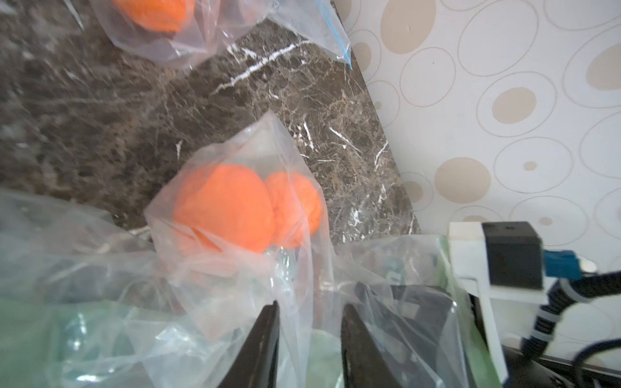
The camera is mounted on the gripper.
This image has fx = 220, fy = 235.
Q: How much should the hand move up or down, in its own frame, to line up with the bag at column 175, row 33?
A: up 11.5 cm
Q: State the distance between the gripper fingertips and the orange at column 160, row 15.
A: 20.9 cm
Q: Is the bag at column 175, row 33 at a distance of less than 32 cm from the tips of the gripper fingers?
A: yes
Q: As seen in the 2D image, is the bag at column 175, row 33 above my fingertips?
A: yes
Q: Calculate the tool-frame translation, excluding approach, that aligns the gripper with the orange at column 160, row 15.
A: left 10.6 cm, up 12.4 cm
